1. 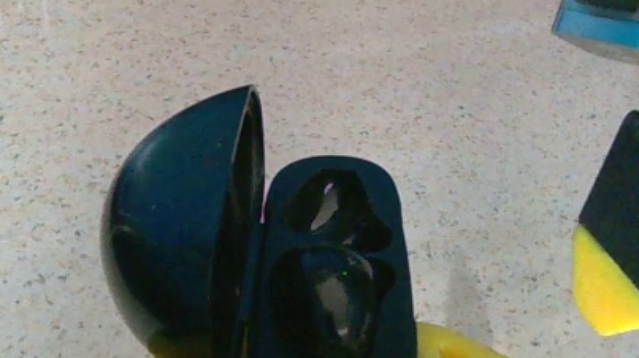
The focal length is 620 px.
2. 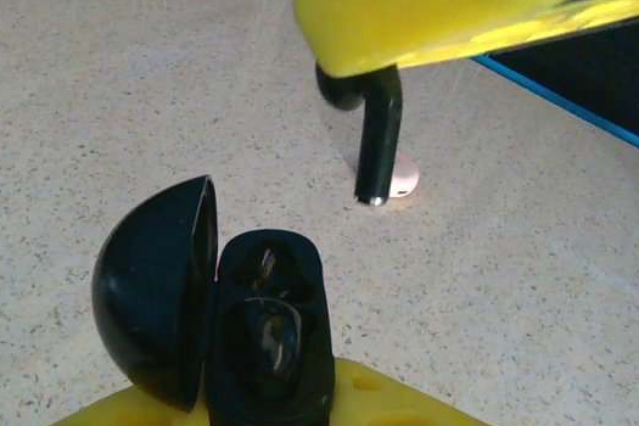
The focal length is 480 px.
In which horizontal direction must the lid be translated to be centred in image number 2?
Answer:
Right.
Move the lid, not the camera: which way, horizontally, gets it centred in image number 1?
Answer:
Right.
